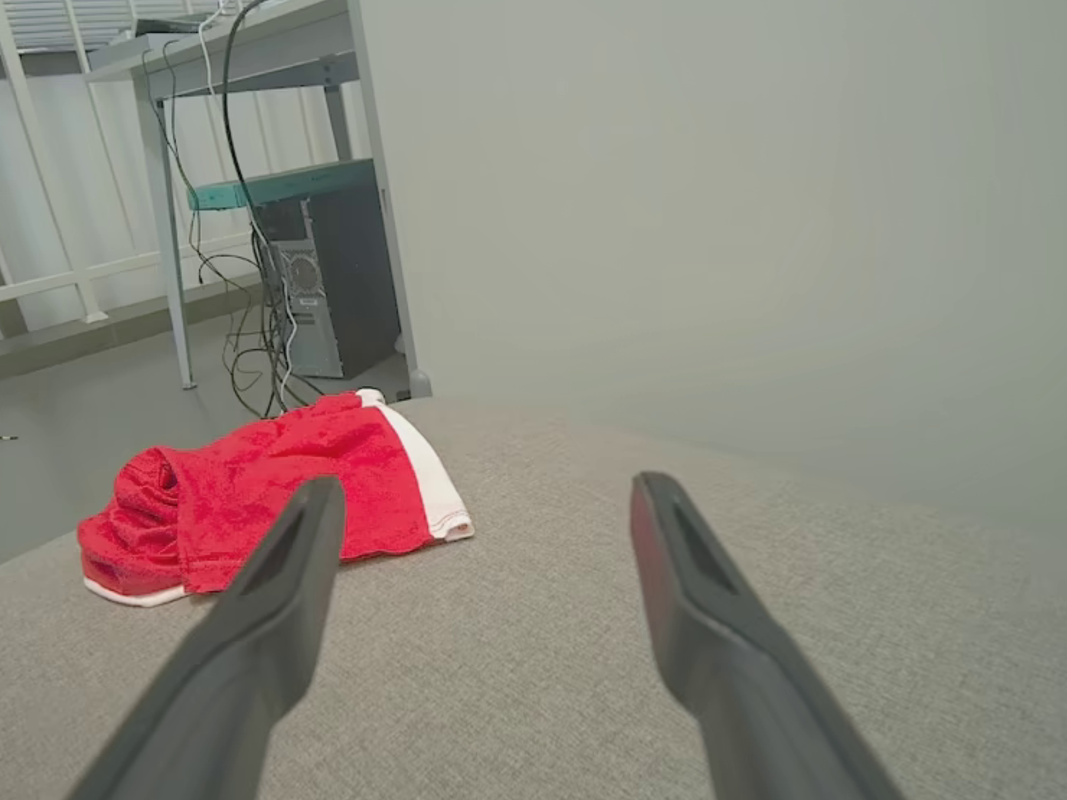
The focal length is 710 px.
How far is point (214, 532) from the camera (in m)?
0.377
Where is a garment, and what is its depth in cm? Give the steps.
Location: (179, 529)
Edges: (79, 534), (437, 459)
Size in the image = sqrt((437 - 79)^2 + (534 - 459)^2) = 366 px
True size ≈ 20.9 cm
Distance = focal length * true size / size in the image = 710 * 20.9 / 366 = 40.5 cm
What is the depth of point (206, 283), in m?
2.473
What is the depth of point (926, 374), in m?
0.595
